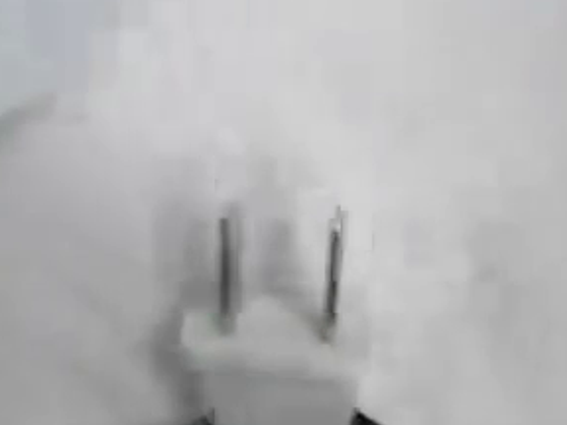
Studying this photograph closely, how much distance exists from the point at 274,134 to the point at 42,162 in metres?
0.028

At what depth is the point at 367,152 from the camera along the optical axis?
106mm

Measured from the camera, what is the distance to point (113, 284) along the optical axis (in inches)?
4.35

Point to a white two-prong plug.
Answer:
[274,368]

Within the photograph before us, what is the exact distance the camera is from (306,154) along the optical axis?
107mm

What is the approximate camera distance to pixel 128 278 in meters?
0.111

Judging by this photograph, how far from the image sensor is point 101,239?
0.109 meters

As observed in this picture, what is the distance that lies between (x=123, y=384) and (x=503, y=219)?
5.2cm

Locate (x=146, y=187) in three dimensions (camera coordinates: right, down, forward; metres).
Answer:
(-0.016, -0.003, 0.108)

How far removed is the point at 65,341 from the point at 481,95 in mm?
59

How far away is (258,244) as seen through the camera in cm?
11.1

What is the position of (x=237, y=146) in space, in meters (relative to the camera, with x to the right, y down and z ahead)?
(-0.005, -0.008, 0.106)

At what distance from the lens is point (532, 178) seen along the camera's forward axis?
0.348 ft

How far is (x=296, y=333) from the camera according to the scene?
0.112 m

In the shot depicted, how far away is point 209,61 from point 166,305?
0.102 feet
